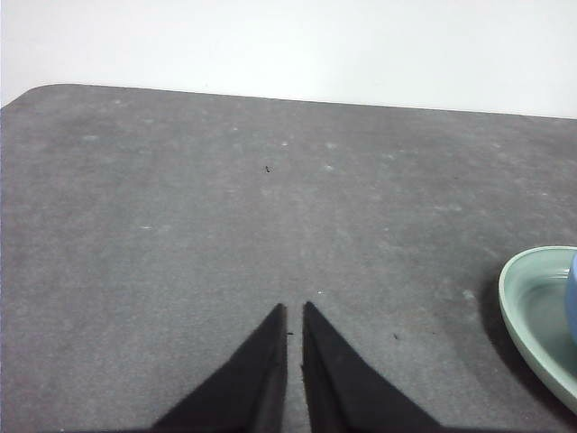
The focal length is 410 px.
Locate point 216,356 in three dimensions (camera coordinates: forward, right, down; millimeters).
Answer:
(249, -48, 85)

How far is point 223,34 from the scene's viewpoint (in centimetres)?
64.1

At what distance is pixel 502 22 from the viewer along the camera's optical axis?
26.87 inches

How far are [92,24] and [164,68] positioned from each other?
0.373ft

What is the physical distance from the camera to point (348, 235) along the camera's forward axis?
14.75 inches

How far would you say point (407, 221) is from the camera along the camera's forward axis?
0.408m

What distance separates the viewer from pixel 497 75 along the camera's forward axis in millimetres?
735

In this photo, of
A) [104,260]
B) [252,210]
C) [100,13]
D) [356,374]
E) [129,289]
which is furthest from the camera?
[100,13]

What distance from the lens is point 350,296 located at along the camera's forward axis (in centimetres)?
30.7

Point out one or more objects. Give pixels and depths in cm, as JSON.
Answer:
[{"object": "green plate", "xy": [527, 308], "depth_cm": 31.7}]

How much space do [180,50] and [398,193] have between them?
0.422 m

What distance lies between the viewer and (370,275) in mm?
331

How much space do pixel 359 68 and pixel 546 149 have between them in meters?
0.323

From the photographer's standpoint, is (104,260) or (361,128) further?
(361,128)

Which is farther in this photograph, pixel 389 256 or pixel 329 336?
pixel 389 256

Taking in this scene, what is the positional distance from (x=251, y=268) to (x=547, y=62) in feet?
2.331

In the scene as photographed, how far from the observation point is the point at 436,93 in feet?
2.428

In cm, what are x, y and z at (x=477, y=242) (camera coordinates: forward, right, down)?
(39.1, 17.3, 2.4)
